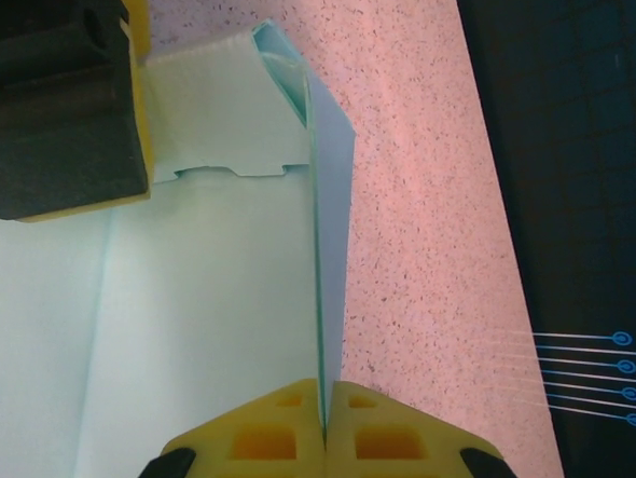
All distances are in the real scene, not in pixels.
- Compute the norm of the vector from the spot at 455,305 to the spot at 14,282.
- About 31.9 cm apart.
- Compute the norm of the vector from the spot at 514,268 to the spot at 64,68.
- About 48.9 cm apart.
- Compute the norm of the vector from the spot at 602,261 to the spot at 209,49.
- About 49.3 cm apart.
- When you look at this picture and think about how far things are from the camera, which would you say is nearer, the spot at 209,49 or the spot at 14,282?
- Going with the spot at 209,49.
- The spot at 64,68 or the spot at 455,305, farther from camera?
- The spot at 455,305 is farther.
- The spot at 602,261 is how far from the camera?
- Estimated at 45.2 cm.
